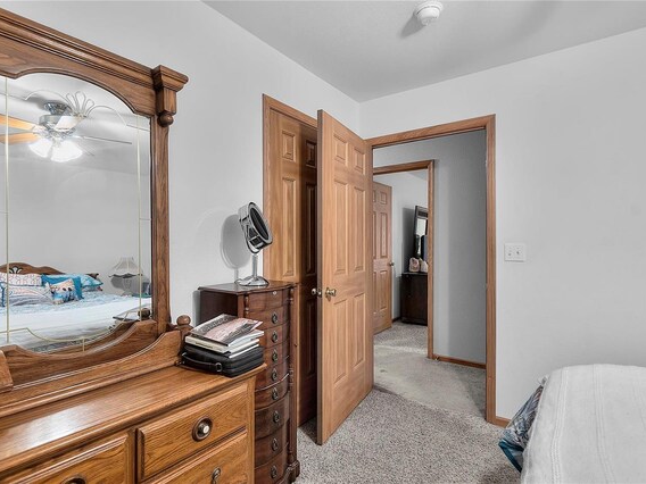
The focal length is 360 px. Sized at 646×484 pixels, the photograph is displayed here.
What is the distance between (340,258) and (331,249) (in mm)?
190

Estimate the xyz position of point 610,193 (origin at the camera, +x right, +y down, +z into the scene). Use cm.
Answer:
(174, -29, 217)

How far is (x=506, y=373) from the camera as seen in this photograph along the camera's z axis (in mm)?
2471

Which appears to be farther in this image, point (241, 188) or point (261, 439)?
point (241, 188)

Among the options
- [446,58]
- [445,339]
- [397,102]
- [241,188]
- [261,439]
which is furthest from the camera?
[445,339]

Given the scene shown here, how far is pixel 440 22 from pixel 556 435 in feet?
6.73

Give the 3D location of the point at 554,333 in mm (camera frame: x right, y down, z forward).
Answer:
(1511, 598, 2329)

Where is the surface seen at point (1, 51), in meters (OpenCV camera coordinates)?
(-1.00, -0.59, 1.10)

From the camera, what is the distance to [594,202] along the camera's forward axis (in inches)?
87.1

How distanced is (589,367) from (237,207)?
1869mm

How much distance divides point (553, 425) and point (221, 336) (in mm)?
1150

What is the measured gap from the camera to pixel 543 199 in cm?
236

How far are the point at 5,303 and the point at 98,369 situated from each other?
352mm

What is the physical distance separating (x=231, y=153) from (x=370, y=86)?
146cm

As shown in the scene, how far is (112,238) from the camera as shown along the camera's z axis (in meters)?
1.38

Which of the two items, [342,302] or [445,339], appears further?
[445,339]

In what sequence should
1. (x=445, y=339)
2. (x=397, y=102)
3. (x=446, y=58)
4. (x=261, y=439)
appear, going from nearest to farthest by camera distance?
(x=261, y=439) < (x=446, y=58) < (x=397, y=102) < (x=445, y=339)

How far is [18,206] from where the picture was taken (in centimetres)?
115

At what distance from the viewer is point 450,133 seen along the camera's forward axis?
273cm

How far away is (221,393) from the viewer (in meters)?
1.27

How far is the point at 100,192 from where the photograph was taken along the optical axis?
1.35 m

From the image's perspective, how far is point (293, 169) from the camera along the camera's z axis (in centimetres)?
244

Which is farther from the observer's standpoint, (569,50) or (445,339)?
(445,339)
